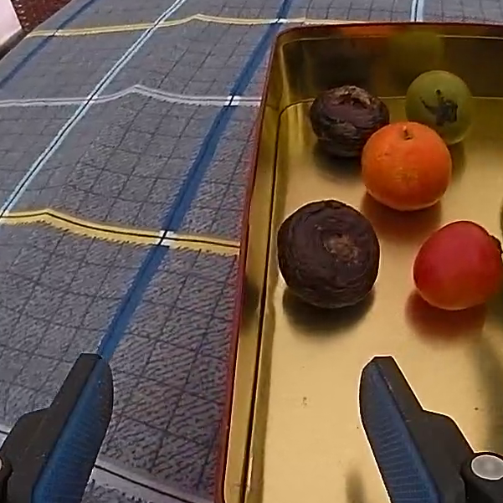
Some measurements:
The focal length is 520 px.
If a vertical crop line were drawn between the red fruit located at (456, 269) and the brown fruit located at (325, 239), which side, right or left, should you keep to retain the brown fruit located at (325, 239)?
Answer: left
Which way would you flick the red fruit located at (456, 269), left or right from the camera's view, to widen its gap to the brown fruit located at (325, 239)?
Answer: right
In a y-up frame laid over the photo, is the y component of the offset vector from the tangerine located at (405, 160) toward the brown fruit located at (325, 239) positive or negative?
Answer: negative
